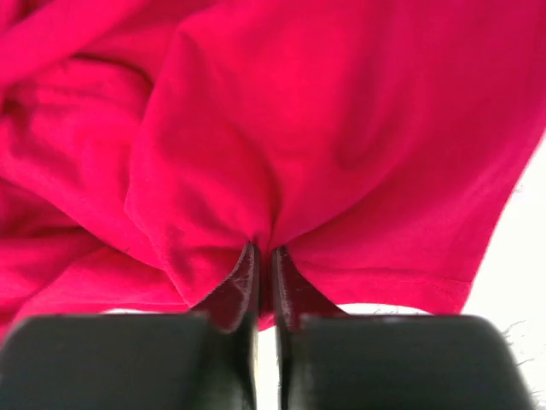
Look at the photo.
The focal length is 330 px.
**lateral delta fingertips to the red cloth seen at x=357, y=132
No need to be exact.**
Right 37 mm.

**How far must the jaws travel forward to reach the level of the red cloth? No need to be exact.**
29 mm.

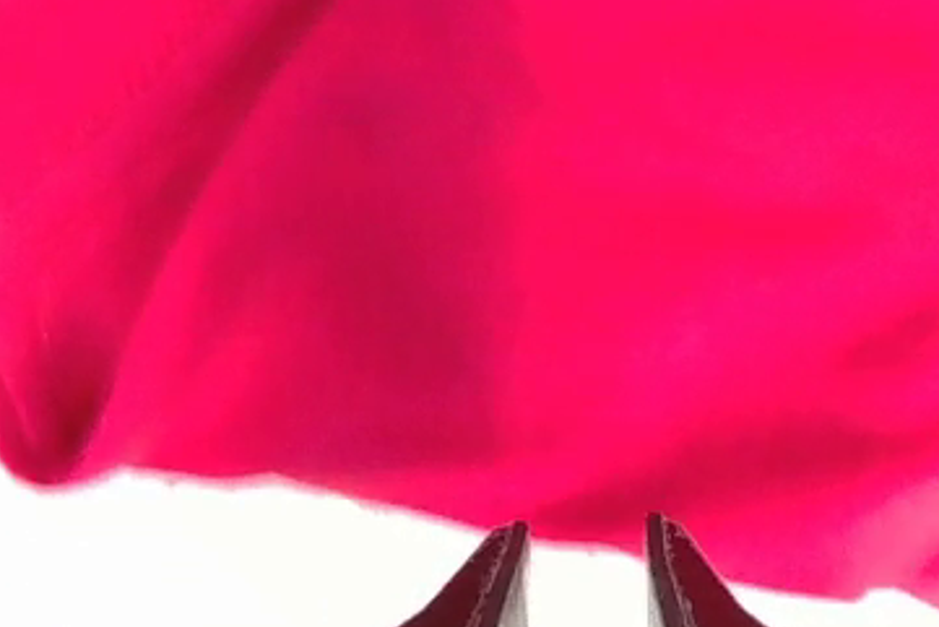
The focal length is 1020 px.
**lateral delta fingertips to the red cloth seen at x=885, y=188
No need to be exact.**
Right 46 mm.

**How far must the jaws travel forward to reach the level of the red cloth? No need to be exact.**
43 mm.

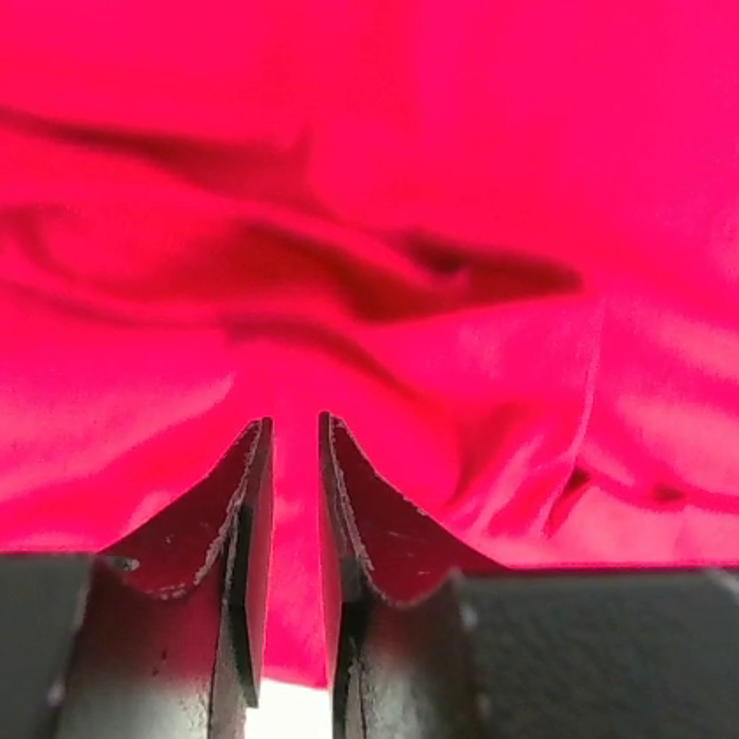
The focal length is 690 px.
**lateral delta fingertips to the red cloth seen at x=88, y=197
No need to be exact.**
Left 44 mm.

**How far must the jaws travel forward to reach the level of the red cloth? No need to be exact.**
40 mm.

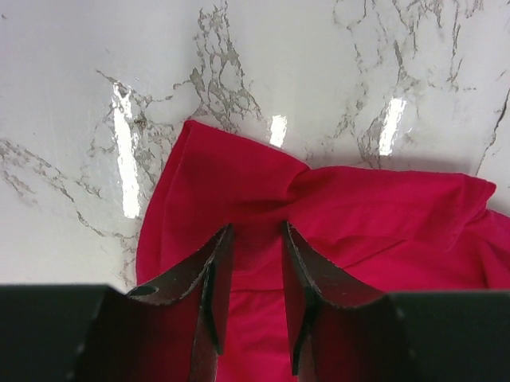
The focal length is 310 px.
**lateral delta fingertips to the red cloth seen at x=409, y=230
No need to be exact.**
Right 86 mm.

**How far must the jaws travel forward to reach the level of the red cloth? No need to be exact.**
13 mm.

